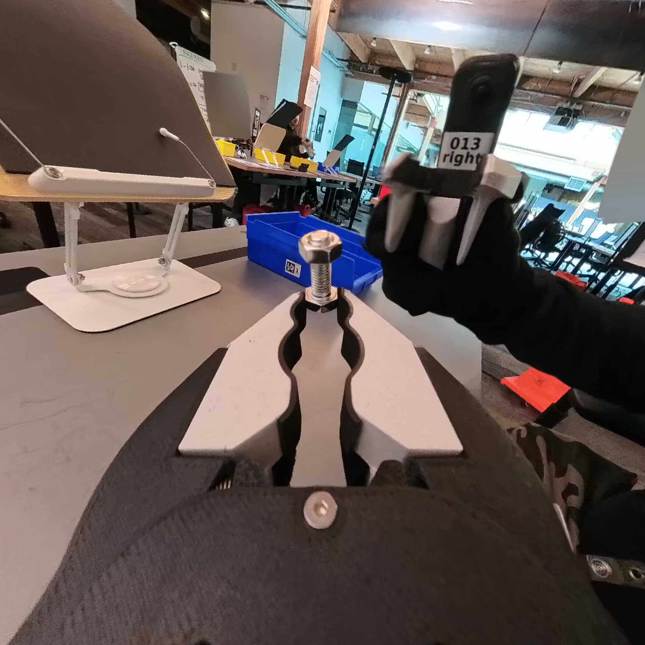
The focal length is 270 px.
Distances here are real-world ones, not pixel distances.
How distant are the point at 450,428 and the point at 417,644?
0.041m

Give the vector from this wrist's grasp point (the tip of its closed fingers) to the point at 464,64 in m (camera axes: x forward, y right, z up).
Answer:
(0.056, 0.109, 0.182)

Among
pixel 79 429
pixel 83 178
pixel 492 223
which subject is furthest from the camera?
pixel 83 178

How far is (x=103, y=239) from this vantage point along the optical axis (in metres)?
2.078

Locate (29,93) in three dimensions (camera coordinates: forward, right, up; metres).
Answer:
(0.282, -0.305, 0.239)

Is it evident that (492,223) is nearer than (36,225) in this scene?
Yes

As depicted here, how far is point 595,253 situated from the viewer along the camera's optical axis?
4.433 metres

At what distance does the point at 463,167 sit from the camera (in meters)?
0.245

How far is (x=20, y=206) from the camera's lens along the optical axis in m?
2.223

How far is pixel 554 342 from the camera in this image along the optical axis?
0.310m

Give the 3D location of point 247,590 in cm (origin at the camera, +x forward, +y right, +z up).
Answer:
(4.0, -1.1, -4.0)

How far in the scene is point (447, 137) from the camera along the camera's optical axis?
9.39 inches

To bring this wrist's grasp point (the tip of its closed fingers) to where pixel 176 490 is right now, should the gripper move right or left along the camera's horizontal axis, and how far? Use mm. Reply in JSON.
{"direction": "left", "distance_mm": 30}

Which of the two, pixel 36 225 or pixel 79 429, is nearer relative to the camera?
pixel 79 429

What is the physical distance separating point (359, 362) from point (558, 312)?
0.328 m

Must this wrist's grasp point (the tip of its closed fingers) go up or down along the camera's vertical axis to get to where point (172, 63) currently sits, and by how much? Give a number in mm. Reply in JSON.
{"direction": "up", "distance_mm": 412}

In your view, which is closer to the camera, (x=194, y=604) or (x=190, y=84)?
(x=194, y=604)

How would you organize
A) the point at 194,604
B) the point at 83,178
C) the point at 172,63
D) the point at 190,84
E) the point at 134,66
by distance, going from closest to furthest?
the point at 194,604 < the point at 83,178 < the point at 134,66 < the point at 172,63 < the point at 190,84

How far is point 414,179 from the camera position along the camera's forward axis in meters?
0.162

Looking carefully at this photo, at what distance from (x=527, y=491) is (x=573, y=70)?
7232 millimetres

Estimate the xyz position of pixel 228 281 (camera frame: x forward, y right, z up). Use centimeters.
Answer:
(54.0, -18.8, 8.1)

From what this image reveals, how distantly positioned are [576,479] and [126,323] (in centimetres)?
58.9

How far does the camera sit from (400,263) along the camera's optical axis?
0.215 meters

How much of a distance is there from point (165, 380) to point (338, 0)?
18.645 feet

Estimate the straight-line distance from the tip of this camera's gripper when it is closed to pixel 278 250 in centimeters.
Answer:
47.4

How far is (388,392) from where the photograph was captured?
0.077m

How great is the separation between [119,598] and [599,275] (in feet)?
18.847
